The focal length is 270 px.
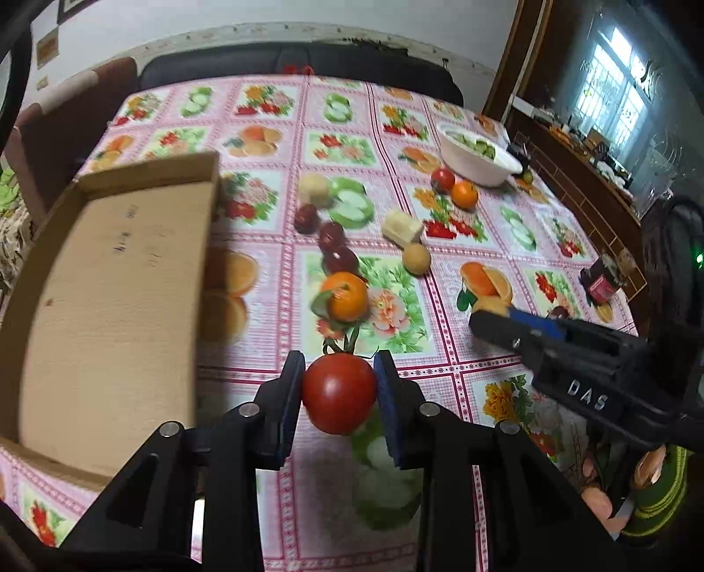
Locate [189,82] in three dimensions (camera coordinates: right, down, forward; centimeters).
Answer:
(-28.1, -38.8, 34.0)

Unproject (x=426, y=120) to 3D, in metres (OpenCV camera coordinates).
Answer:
(0.170, -0.326, 0.433)

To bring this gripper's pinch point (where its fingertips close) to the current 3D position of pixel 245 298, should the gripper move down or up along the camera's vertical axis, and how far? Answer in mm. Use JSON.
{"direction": "up", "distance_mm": 27}

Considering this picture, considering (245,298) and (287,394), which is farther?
(245,298)

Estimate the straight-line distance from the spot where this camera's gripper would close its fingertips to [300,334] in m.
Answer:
0.06

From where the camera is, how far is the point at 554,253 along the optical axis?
298 mm

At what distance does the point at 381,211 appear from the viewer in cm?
27.5

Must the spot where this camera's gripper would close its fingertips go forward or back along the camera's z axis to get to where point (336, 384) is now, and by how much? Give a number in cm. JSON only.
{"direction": "back", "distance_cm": 3.4}

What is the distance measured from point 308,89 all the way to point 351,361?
0.48 metres

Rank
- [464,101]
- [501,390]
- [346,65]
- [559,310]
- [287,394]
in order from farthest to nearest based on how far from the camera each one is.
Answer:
[464,101] → [346,65] → [559,310] → [501,390] → [287,394]

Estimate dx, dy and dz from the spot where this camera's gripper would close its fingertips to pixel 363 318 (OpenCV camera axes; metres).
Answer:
(0.019, -0.013, 0.068)

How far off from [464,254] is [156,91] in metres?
0.59

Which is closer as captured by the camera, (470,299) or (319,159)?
(470,299)

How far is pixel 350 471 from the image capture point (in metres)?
0.13

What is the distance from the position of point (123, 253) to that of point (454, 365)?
29.4 centimetres

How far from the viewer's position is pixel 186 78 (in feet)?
3.02

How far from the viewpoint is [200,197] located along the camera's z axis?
0.24 meters

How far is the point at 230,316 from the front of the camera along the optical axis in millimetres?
181

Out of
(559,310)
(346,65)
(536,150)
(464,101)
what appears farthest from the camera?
(464,101)

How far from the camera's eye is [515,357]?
19.5 centimetres

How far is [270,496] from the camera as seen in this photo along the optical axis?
11.6 cm

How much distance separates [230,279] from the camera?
198mm

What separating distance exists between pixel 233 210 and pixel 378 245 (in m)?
0.14

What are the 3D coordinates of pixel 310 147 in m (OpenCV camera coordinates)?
(-0.038, -0.190, 0.331)

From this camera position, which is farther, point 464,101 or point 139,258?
point 464,101

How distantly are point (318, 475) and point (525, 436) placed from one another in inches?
4.63

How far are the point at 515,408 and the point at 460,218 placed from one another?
22.2cm
